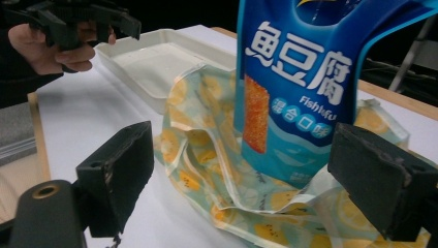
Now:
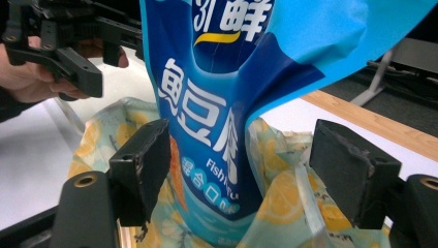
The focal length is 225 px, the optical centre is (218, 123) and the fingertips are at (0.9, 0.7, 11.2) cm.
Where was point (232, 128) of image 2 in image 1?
[335, 64]
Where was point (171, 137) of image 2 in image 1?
[260, 87]
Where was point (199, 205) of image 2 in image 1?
[286, 138]
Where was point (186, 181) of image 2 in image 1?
[274, 119]
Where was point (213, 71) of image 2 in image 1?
[315, 24]
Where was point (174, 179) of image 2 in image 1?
[252, 127]
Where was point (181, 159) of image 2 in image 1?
[271, 101]
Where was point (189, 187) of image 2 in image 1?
[277, 124]
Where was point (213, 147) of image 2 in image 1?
[307, 86]
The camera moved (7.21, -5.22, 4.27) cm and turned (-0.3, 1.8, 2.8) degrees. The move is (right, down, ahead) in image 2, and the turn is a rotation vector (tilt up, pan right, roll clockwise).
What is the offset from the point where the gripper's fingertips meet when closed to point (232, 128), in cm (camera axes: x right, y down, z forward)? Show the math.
In image 1: (335, 64)
Lens distortion: small
With the camera's turn undone = (335, 64) rotated by (0.3, -1.8, -2.8) degrees = (323, 58)
Parallax in x = 323 - 232 = 91 px
Pixels from centre = 323 - 218 = 105 px
Depth = (focal length · move right - pixels from centre · move ahead) / parallax = (225 · 7.21 - 105 · 4.27) / 91 = (1622.25 - 448.35) / 91 = 1173.9 / 91 = 12.9 cm
Right of the camera = (x - centre x) · depth / focal length = (232 - 218) · 12.9 / 225 = 0.8 cm
Down from the camera = (y - centre y) · depth / focal length = (128 - 123) · 12.9 / 225 = 0.3 cm
Offset = (right, down, depth) - fingertips = (0.8, 0.3, 12.9) - (0.9, 0.7, 11.2) = (-0.1, -0.4, 1.7) cm
Is that point where the fingertips would close? no
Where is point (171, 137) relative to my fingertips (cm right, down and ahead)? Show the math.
In image 1: (260, 87)
Lens distortion: small
With the camera's turn undone = (260, 87) rotated by (0.3, -1.8, -2.8) degrees = (251, 84)
Parallax in x = 251 - 171 = 80 px
Pixels from centre = 251 - 218 = 33 px
Depth = (focal length · move right - pixels from centre · move ahead) / parallax = (225 · 7.21 - 33 · 4.27) / 80 = (1622.25 - 140.91) / 80 = 1481.34 / 80 = 18.5 cm
Right of the camera = (x - centre x) · depth / focal length = (171 - 218) · 18.5 / 225 = -3.9 cm
Down from the camera = (y - centre y) · depth / focal length = (137 - 123) · 18.5 / 225 = 1.2 cm
Offset = (right, down, depth) - fingertips = (-3.9, 1.2, 18.5) - (0.9, 0.7, 11.2) = (-4.8, 0.5, 7.3) cm
Is that point where the fingertips would close? no
